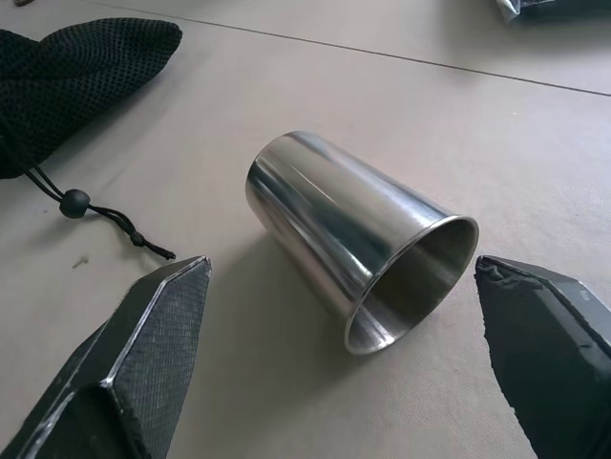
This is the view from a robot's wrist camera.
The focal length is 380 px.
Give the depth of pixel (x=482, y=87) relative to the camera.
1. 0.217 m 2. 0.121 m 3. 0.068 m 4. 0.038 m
1. 0.217 m
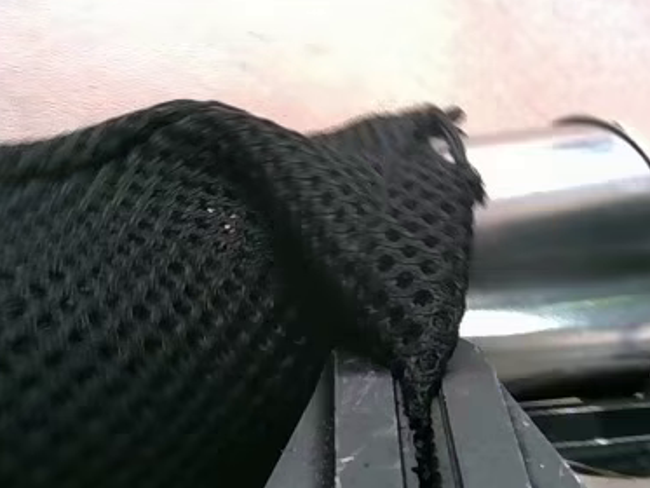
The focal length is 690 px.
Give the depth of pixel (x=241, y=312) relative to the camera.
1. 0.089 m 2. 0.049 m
1. 0.089 m
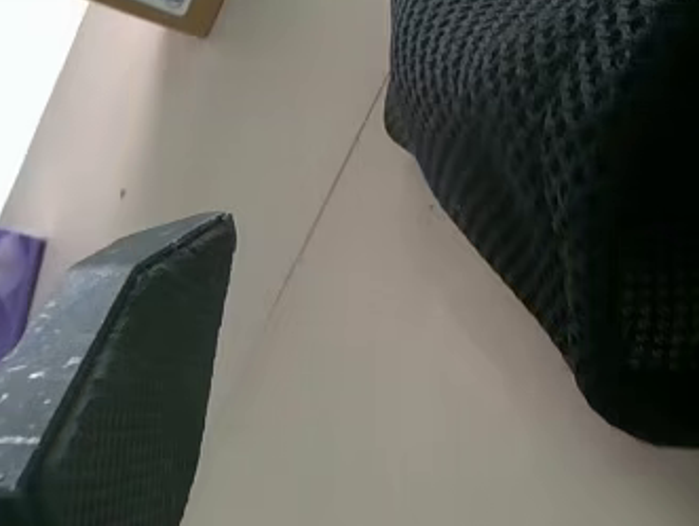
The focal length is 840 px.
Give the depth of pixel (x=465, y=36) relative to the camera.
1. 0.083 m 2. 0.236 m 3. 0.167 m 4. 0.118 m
4. 0.118 m
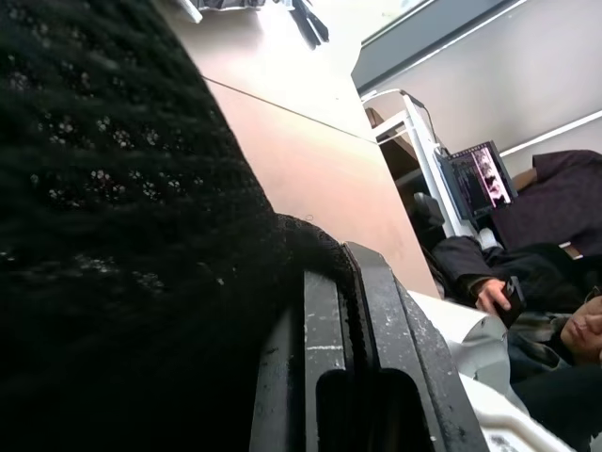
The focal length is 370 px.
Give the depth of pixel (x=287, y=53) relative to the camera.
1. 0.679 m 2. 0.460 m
2. 0.460 m
